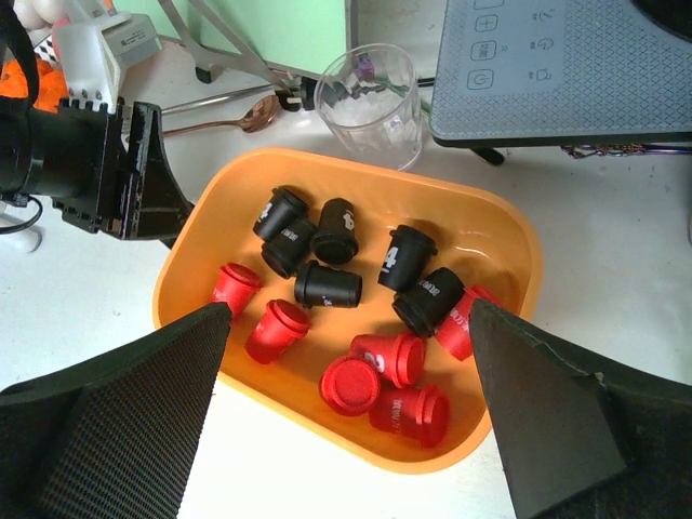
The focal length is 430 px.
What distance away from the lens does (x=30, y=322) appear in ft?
1.418

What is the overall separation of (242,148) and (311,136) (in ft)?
0.245

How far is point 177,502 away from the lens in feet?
0.357

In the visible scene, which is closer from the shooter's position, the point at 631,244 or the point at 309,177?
the point at 631,244

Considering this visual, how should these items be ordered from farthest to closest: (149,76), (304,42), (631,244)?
(149,76)
(304,42)
(631,244)

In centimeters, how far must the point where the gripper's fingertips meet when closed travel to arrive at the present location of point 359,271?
17.7

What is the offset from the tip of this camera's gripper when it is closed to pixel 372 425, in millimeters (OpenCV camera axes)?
(20, 85, 118)

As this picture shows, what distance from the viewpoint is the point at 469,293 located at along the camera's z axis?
268 millimetres

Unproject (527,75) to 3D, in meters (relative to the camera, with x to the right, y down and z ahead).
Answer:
(0.120, -0.127, 0.285)

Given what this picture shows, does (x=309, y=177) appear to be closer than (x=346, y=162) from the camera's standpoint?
No

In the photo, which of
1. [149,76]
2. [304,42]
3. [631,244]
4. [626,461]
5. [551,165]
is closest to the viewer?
[626,461]

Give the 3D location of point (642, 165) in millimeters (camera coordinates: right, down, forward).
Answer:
(201, -66, 287)

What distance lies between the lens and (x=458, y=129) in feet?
0.944

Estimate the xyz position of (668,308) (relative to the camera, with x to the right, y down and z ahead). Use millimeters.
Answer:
(193, 28, 253)

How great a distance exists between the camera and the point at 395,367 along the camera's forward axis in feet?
0.852

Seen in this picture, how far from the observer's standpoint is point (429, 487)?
260mm

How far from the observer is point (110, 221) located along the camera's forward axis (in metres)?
0.302

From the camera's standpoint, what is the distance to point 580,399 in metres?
0.078

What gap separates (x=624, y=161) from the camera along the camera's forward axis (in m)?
0.292

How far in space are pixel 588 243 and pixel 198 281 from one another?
284 millimetres

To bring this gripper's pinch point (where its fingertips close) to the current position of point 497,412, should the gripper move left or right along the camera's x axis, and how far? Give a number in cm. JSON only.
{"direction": "right", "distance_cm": 4.9}

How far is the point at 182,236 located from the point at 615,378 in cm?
29.6

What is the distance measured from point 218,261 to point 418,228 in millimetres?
162

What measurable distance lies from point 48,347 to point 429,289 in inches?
14.89

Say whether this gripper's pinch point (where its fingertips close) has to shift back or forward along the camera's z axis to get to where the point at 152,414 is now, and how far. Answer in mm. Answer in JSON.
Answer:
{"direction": "back", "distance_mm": 53}

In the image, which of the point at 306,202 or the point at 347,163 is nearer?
the point at 347,163

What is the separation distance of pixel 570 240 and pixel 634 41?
131mm
